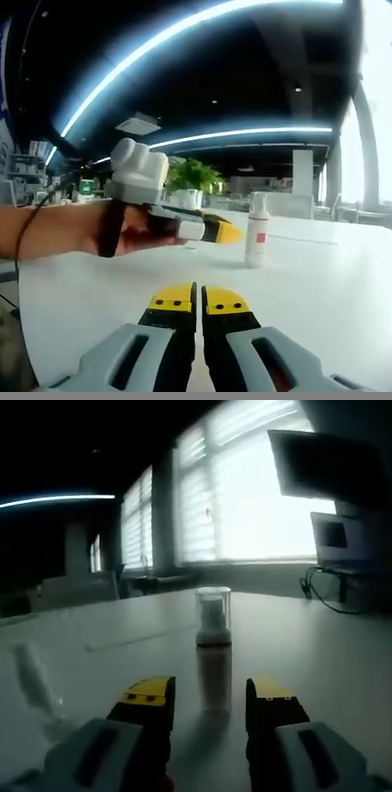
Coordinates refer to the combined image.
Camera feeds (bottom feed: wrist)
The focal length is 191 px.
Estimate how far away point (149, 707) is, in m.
0.075
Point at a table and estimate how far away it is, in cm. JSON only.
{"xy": [340, 660], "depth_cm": 22.6}
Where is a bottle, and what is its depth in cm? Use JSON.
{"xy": [214, 617], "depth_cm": 13.9}
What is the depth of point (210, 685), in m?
0.143
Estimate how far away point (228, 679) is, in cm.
14.4
